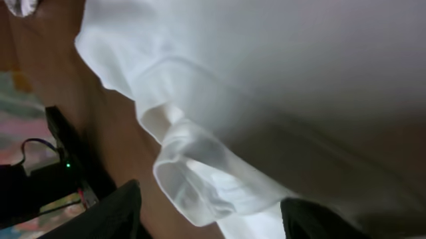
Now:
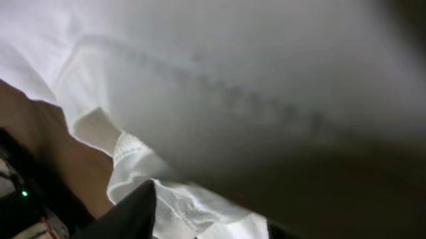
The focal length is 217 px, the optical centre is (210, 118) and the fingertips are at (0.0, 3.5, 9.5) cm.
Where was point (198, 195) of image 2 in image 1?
[225, 184]
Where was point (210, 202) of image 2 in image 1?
[233, 192]
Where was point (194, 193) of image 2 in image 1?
[222, 182]
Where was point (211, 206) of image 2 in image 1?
[234, 195]
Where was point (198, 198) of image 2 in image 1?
[224, 187]
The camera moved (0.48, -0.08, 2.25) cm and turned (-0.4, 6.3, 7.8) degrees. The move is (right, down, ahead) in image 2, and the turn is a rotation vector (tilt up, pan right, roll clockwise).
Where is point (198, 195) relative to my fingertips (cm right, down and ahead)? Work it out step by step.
Match in image 1: (225, 184)
Lens distortion: small
Without the rotation = (225, 184) rotated by (0.4, -6.3, -7.8) degrees = (210, 181)
Disparity in y = 181 - 195 = -14 px
Pixels from centre = 181 - 118 = 63 px
Depth = (focal length × move down - pixels from centre × move ahead) / disparity = (217 × (-0.08) - 63 × 2.25) / (-14) = (-17.36 - 141.75) / (-14) = -159.11 / (-14) = 11.4 cm
Right of the camera = (x - centre x) × depth / focal length = (198 - 210) × 11.4 / 217 = -0.6 cm
Down from the camera = (y - centre y) × depth / focal length = (195 - 118) × 11.4 / 217 = 4.0 cm
From the fingertips = (right, down, depth) - fingertips = (-0.6, 4.0, 11.4) - (0.0, 3.5, 9.5) = (-0.6, 0.5, 1.9) cm
Would the fingertips close on that exact spot? maybe
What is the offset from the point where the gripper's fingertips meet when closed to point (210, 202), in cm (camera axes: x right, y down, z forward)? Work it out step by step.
Match in image 1: (233, 192)
Lens distortion: small
Without the rotation = (233, 192) rotated by (0.4, -6.3, -7.8) degrees = (219, 188)
Disparity in y = 188 - 202 = -14 px
Pixels from centre = 188 - 118 = 70 px
Depth = (focal length × move down - pixels from centre × move ahead) / disparity = (217 × (-0.08) - 70 × 2.25) / (-14) = (-17.36 - 157.5) / (-14) = -174.86 / (-14) = 12.5 cm
Right of the camera = (x - centre x) × depth / focal length = (210 - 210) × 12.5 / 217 = 0.0 cm
Down from the camera = (y - centre y) × depth / focal length = (202 - 118) × 12.5 / 217 = 4.8 cm
From the fingertips = (right, down, depth) - fingertips = (0.0, 4.8, 12.5) - (0.0, 3.5, 9.5) = (0.0, 1.3, 3.0) cm
Would the fingertips close on that exact spot? no
